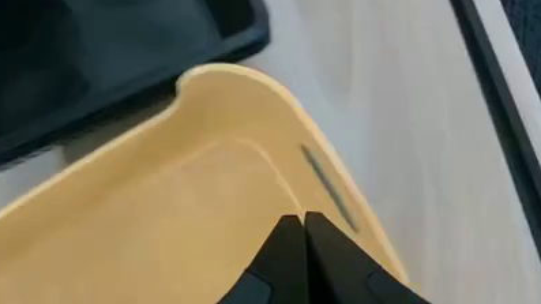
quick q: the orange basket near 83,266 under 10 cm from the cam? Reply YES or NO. NO
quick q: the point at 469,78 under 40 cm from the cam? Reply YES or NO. YES
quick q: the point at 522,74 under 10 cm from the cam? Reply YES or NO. NO
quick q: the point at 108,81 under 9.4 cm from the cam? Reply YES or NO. NO
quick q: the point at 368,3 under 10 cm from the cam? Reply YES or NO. NO
